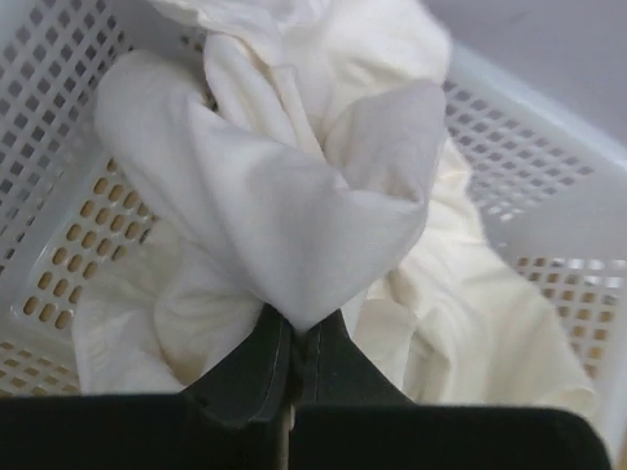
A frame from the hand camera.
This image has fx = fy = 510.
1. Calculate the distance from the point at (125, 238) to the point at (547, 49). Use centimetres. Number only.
24.9
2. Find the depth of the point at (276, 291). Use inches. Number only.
4.8
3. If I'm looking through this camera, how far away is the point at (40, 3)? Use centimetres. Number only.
21.5
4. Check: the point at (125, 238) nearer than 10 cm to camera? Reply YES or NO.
NO
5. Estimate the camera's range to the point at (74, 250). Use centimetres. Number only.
29.3
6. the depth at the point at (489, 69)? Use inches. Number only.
9.8
